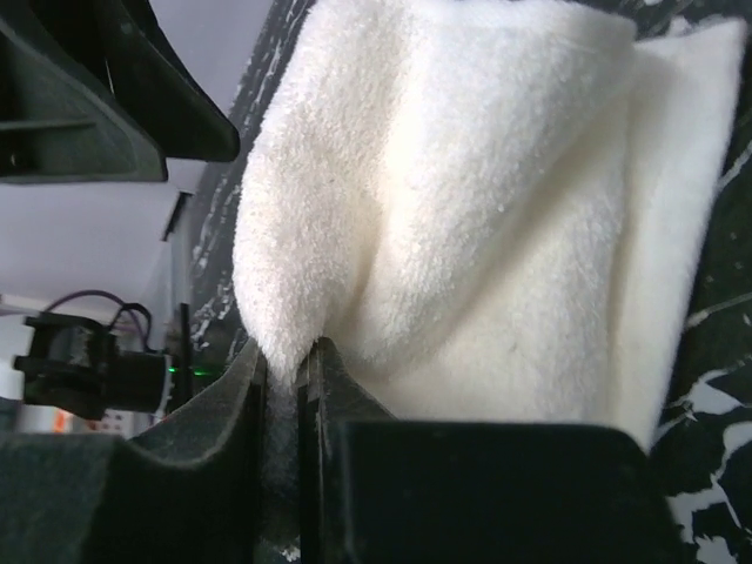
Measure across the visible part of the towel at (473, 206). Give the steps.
Physical size ≈ 12.6 cm
Edge pixels: (243, 178), (702, 235)
Size in pixels = sqrt((702 - 243)^2 + (235 - 178)^2) = 463 px
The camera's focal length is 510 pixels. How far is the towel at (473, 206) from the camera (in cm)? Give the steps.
Depth = focal length * physical size / size in pixels = 510 * 12.6 / 463 = 13.9 cm
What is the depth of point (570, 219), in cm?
14.0
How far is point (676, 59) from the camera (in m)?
0.144
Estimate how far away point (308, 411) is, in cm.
9.5
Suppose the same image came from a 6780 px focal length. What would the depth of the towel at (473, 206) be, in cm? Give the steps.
Depth = focal length * physical size / size in pixels = 6780 * 12.6 / 463 = 184.5 cm
